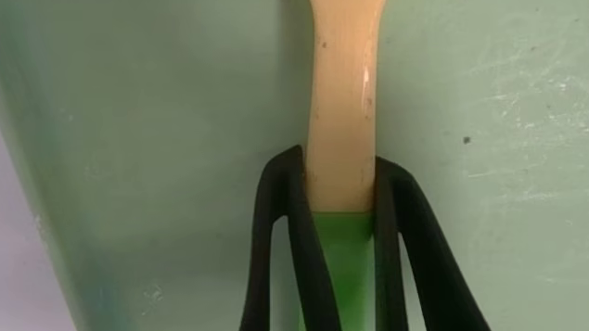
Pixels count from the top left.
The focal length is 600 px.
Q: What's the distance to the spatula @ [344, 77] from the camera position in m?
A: 0.132 m
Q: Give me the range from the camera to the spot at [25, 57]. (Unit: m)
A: 0.120 m
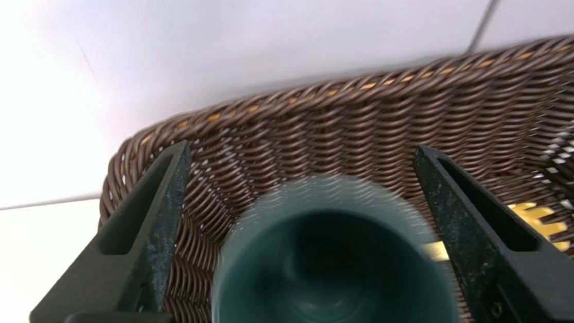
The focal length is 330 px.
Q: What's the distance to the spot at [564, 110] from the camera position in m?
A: 0.207 m
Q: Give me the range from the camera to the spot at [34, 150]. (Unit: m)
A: 0.217 m
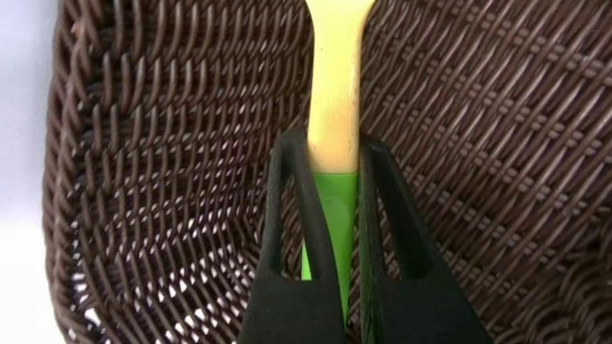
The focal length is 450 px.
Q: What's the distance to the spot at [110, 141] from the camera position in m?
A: 0.158 m
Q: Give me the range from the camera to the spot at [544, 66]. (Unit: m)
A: 0.142 m
